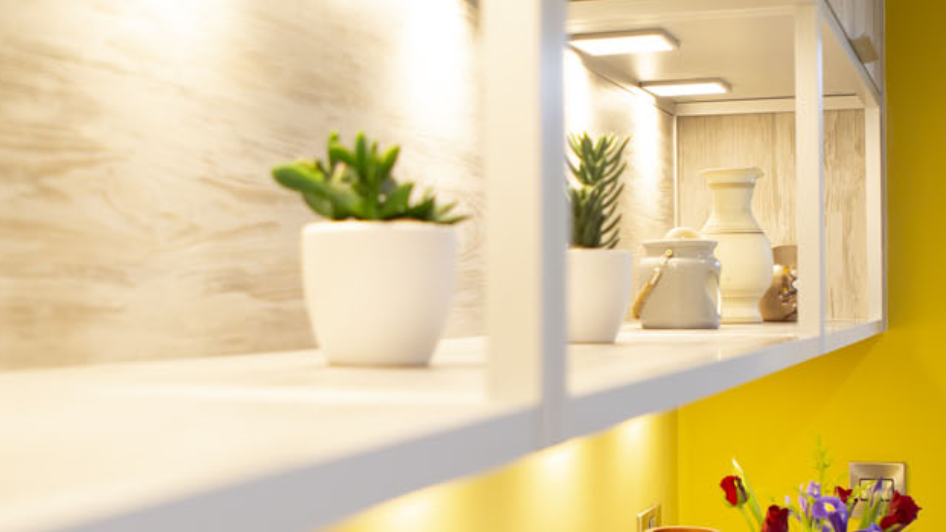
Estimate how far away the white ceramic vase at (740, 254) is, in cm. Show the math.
Opposite edges: (725, 167), (747, 323)
Actual size ≈ 22.9 cm
Size in pixels = √((747 - 725)² + (323 - 167)²) = 158 px
Focal length ≈ 1460 px
Depth = focal length × actual size / size in pixels = 1460 × 22.9 / 158 = 211.6 cm
